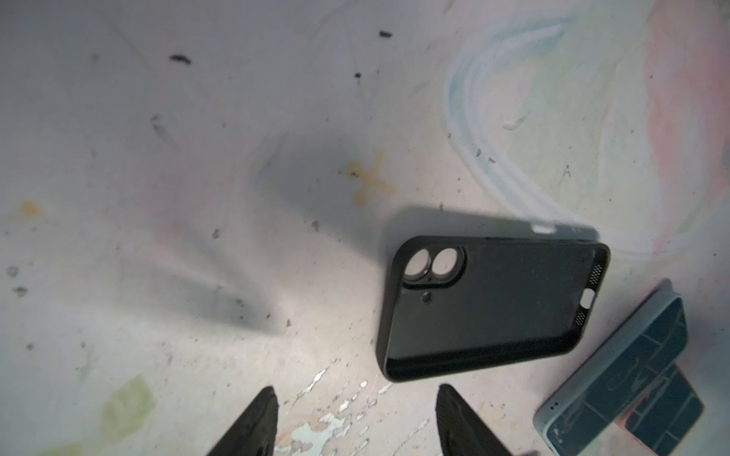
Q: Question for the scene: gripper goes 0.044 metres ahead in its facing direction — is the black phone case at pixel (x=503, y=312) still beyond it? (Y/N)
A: Y
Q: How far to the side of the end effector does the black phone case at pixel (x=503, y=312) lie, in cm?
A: 9.0 centimetres right, approximately.
